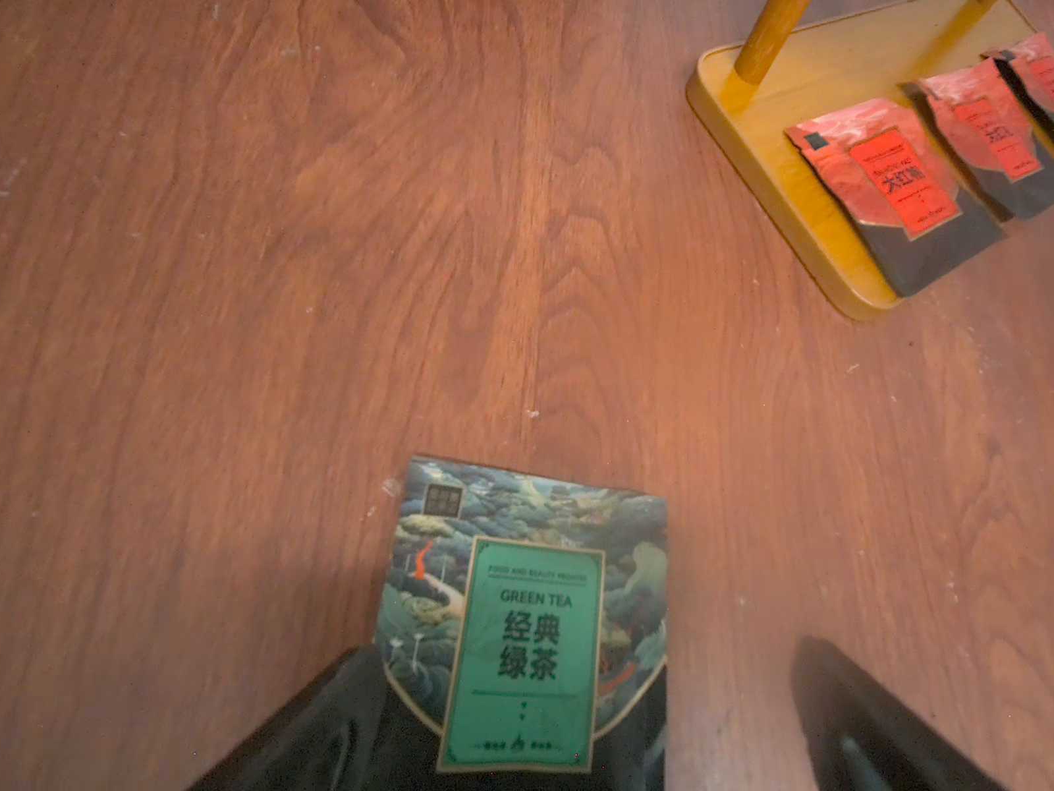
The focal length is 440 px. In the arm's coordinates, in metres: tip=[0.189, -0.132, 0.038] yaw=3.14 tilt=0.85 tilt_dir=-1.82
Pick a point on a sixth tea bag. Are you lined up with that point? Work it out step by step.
Sixth tea bag: at (523, 616)
Going straight down, the gripper lands at: (563, 640)
Error right in the image: about -0.011 m
Error up in the image: about 0.006 m
Image right, in the arm's axes = (cos(yaw), sin(yaw)) = (cos(3.14), sin(3.14)) = (-1.000, 0.002)
Image up, in the arm's axes = (-sin(yaw), cos(yaw)) = (-0.002, -1.000)
Move = error right * image right + error up * image up = -0.011 * (-1.000, 0.002) + 0.006 * (-0.002, -1.000) = (0.011, -0.006) m
Goal = tip + move = (0.189, -0.132) + (0.011, -0.006) = (0.200, -0.138) m
Length of the move = sqrt(0.011^2 + (-0.006)^2) = 0.013 m
Lined up (within 0.02 m)? 0.013 < 0.02, so yes
